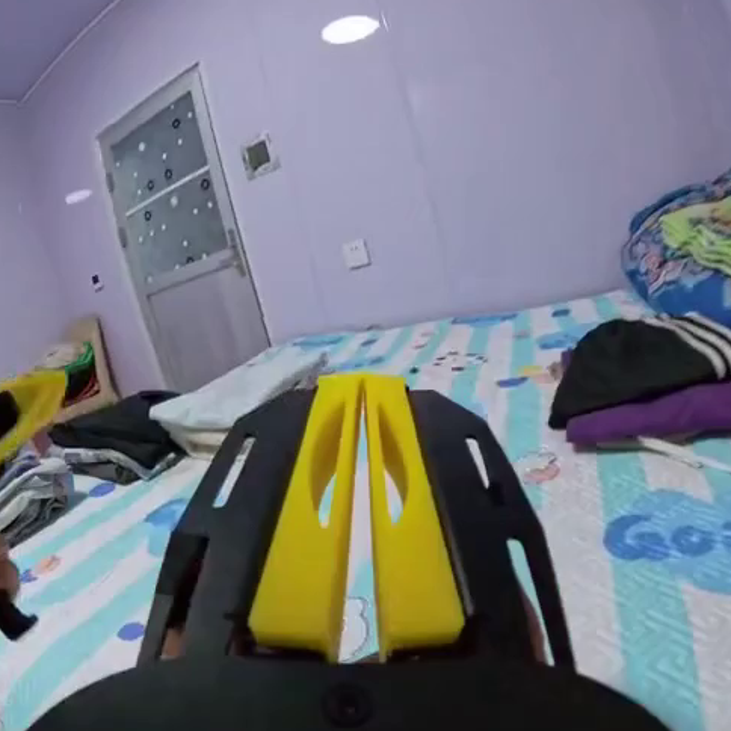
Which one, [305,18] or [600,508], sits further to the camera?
[305,18]

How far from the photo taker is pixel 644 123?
1187 millimetres

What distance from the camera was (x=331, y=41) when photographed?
1.48 metres

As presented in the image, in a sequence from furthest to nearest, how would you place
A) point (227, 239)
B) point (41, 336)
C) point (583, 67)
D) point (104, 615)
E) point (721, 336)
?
point (41, 336)
point (227, 239)
point (583, 67)
point (721, 336)
point (104, 615)

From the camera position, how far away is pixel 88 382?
243.0 centimetres

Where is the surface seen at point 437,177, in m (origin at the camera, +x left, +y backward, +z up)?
(-0.274, -1.533, 0.719)

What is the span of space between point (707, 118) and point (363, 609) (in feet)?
5.95

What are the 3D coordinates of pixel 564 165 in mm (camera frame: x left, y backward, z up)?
(-714, -1347, 722)

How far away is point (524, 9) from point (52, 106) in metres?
3.00

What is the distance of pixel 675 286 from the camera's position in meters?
0.93

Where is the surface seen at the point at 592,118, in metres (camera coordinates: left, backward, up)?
(-0.812, -1.255, 0.886)

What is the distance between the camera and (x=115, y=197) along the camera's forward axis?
86.57 inches

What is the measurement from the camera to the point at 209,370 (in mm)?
2307

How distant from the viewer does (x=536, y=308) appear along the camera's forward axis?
4.831ft

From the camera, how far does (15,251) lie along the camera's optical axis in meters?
2.36

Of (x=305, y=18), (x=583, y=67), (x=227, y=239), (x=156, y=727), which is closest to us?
(x=156, y=727)

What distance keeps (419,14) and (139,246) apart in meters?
1.90

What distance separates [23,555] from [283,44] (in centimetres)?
202.2

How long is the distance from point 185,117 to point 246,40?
50.6 centimetres

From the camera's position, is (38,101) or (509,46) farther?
(38,101)

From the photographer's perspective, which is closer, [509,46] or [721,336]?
[721,336]

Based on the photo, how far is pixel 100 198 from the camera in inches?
88.08

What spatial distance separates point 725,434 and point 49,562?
1.06 m
